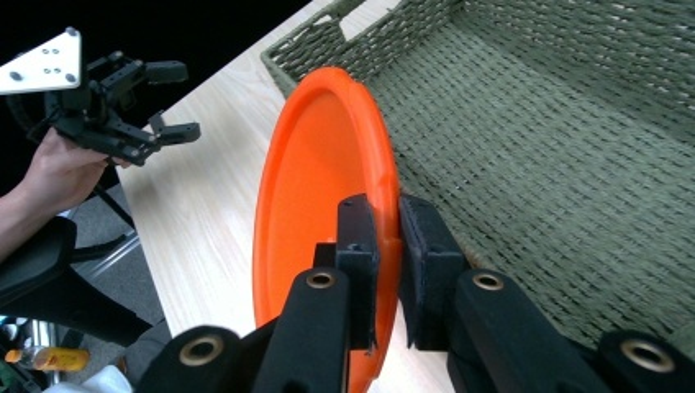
So is the spot at pixel 312,369 further from the camera than 0.022 meters, would you say?
A. Yes B. No
A.
Which lies at the greater depth: the plate at 320,189 or the basket floor at 556,140?
A. the plate B. the basket floor
B.
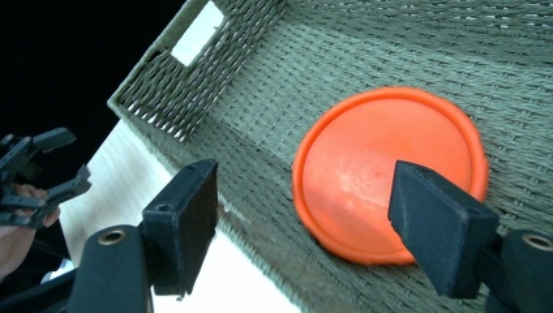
So is the orange dish at 384,170 further from the camera than 0.4 meters, would you say?
A. No B. Yes
A.
Which lies at the greater depth: the spot at pixel 284,279 or the handle cutout at 196,33?
A. the handle cutout at 196,33 B. the spot at pixel 284,279
A.
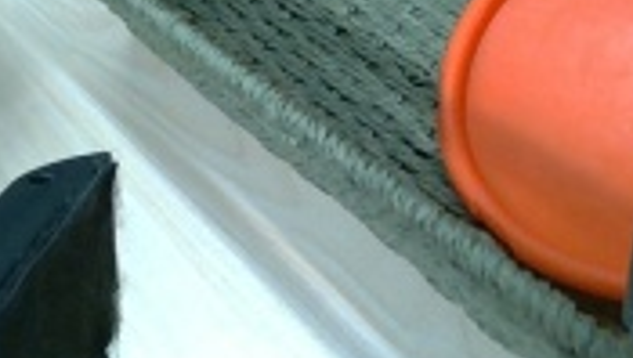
So is the spot at pixel 12,19 further from the camera than 0.7 meters, would you say?
A. Yes B. No
B.
Which lies at the greater depth: the spot at pixel 363,23 or the spot at pixel 623,182?
A. the spot at pixel 623,182 B. the spot at pixel 363,23
B.
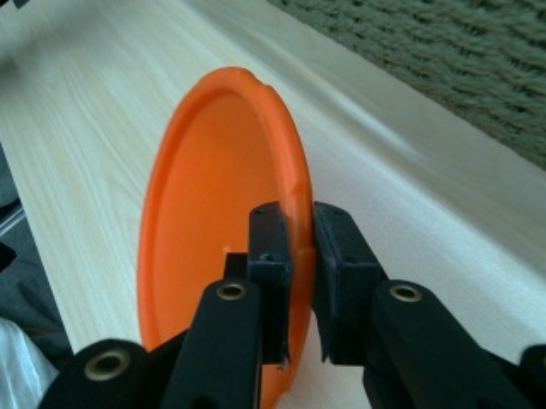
So is the spot at pixel 29,75 further from the camera than 0.18 meters, would you say?
A. No B. Yes
B.
Which lies at the greater depth: the spot at pixel 142,190 or the spot at pixel 517,65?
A. the spot at pixel 142,190 B. the spot at pixel 517,65
A.
